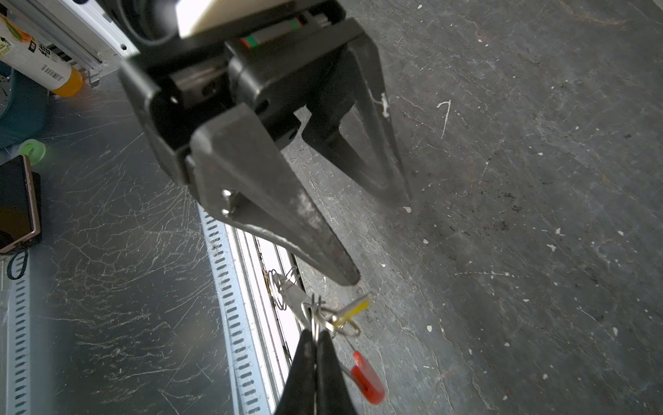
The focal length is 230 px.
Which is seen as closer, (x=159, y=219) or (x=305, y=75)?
(x=305, y=75)

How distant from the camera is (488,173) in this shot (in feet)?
1.184

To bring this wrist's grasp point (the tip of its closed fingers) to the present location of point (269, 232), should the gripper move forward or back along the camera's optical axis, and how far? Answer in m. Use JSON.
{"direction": "forward", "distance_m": 0.022}

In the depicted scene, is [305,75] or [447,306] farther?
[447,306]

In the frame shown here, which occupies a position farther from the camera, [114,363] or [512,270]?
[114,363]

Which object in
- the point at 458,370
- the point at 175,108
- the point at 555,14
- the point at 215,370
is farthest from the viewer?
the point at 555,14

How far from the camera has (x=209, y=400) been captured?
0.337 meters

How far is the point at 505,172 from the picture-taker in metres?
0.358

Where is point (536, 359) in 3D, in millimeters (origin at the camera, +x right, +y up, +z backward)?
(285, -184, -301)

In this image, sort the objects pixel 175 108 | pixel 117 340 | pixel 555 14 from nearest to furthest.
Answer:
1. pixel 175 108
2. pixel 117 340
3. pixel 555 14

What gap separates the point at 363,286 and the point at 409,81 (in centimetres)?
34.3

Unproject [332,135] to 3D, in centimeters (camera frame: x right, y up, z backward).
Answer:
(0.9, 4.2, -14.4)

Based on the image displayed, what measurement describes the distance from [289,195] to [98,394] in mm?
506

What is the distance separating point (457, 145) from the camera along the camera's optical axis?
14.87 inches

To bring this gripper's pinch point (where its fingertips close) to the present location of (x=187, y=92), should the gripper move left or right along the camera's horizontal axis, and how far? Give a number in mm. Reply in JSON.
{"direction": "left", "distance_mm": 44}

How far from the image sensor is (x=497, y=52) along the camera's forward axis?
0.406 meters

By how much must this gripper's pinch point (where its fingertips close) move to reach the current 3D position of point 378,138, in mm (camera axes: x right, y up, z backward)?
(32, 82, -22)

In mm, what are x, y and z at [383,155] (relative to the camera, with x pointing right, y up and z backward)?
(34, 25, -119)

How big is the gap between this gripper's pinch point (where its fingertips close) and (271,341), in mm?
295

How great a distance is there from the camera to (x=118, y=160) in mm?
456

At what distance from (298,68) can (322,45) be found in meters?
0.018

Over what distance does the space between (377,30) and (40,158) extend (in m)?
0.727

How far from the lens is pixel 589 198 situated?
335mm

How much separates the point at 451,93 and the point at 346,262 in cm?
42.4

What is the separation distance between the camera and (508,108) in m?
0.380

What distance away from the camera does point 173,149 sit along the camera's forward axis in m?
0.087

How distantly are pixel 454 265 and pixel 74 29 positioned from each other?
82.3cm
